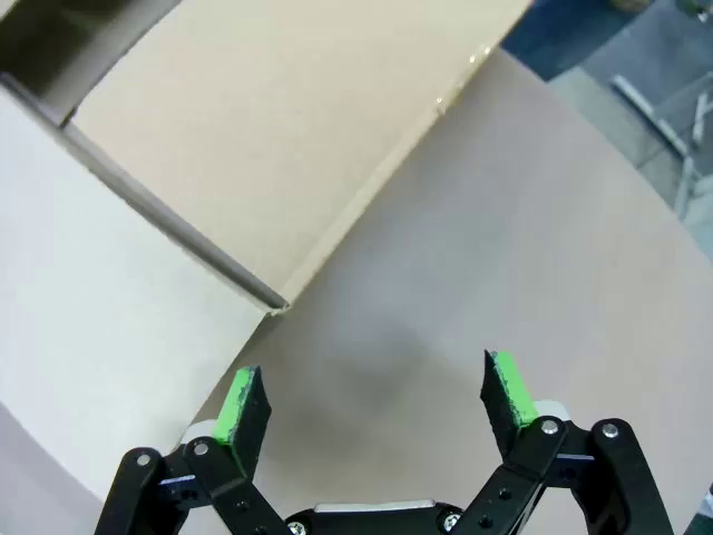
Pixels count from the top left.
**Question:** Less than 12 centimetres from the camera: is that where pixel (510, 266) is?
**Answer:** no

**Question:** camera to pixel (541, 517) distance pls
Measure in centimetres. Leave out the unit.
**Answer:** 24.3

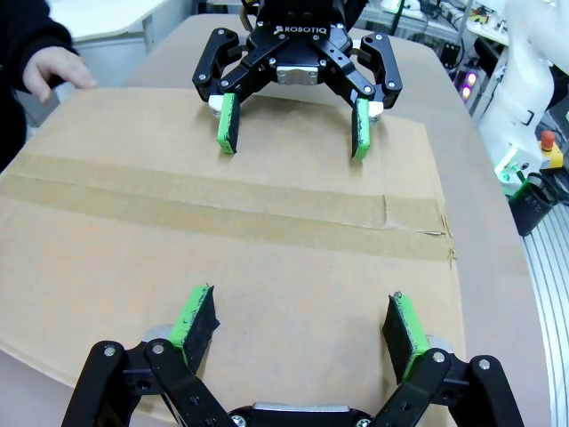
**Question:** Less than 30 centimetres from the camera: is that where pixel (233, 362) is?
**Answer:** yes

**Question:** camera to pixel (165, 183) distance pls
Measure in centimetres. Leave out the unit.
**Answer:** 19.1

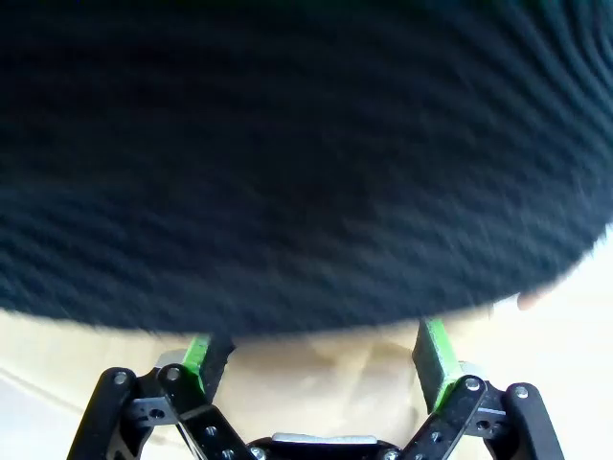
**Question:** camera to pixel (210, 440) distance pls
Measure in centimetres. Leave out the unit.
**Answer:** 8.0

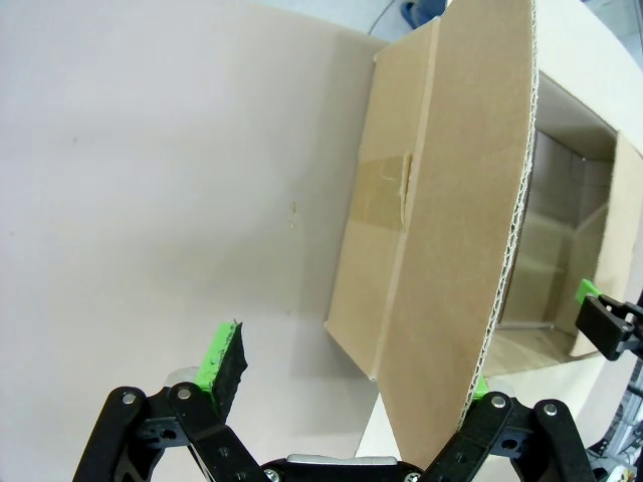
**Question:** camera to pixel (254, 360) distance pls
Measure in centimetres. Leave out the unit.
**Answer:** 31.1

